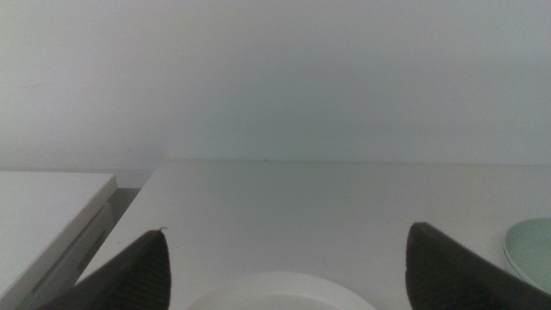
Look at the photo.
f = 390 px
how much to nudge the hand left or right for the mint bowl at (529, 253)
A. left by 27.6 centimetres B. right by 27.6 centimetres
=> B.
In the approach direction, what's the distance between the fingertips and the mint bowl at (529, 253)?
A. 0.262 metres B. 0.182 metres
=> A.
